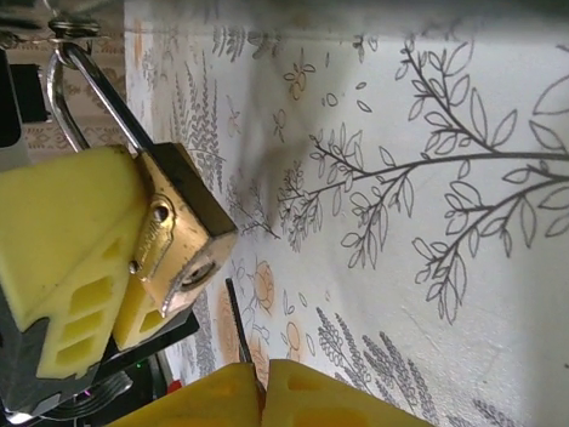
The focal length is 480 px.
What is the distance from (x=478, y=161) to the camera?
0.072 m

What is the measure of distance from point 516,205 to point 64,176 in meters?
0.081

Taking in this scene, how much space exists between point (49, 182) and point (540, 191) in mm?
86

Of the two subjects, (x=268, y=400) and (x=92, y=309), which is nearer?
(x=268, y=400)

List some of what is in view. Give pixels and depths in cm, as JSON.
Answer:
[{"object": "small brass padlock", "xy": [180, 217], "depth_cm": 9.2}, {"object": "keyhole", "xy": [198, 274], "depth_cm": 10.3}]

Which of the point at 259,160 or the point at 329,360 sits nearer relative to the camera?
the point at 329,360

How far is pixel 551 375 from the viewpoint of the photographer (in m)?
0.063

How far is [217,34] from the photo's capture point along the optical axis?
19.8cm

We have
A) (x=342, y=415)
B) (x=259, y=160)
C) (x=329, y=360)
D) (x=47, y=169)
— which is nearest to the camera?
(x=342, y=415)

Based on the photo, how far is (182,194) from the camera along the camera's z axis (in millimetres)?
92

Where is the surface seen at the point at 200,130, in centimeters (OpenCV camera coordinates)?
(-4.3, -4.2, 23.8)

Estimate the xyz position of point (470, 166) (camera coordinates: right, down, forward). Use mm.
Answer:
(28, -7, 74)

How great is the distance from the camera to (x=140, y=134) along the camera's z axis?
0.101 metres

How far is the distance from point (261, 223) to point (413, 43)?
0.091m

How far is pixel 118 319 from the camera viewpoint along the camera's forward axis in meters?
0.120

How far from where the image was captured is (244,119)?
0.172 meters

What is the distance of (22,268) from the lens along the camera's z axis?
0.090m

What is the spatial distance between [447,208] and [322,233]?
4.6cm
